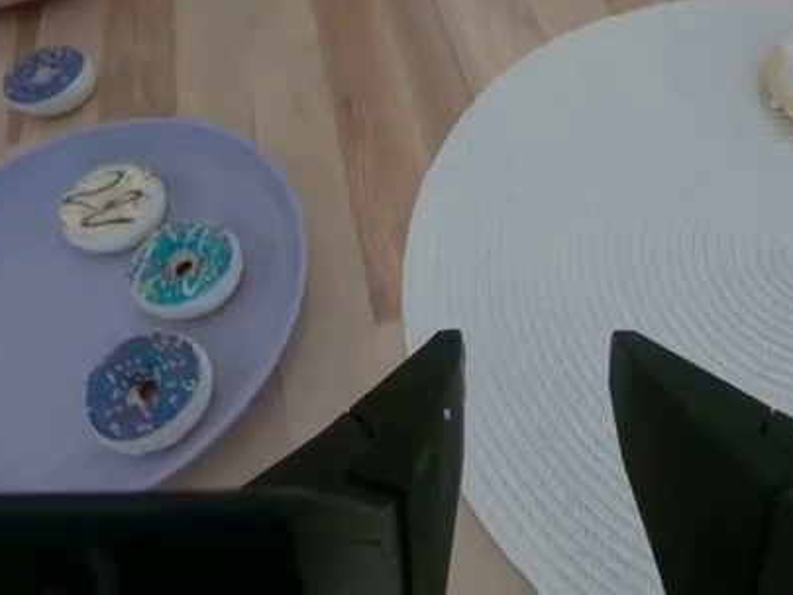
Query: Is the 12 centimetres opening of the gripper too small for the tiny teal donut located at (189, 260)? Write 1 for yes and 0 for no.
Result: 0
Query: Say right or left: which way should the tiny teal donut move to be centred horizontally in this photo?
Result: Right
